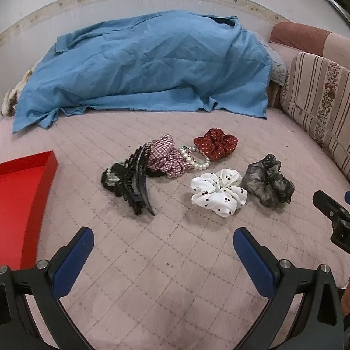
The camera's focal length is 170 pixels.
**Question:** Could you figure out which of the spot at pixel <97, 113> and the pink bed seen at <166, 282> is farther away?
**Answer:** The spot at pixel <97, 113>

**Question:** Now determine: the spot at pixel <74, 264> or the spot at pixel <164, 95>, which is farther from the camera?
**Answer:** The spot at pixel <164, 95>

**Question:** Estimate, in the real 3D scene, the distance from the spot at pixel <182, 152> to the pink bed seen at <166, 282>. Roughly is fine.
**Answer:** 216 mm

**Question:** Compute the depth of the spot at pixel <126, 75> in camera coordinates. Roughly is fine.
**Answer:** 434 mm

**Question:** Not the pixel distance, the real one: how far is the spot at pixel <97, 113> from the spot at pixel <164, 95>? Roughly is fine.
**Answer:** 222 mm

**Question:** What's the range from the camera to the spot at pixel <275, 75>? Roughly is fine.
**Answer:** 512 mm

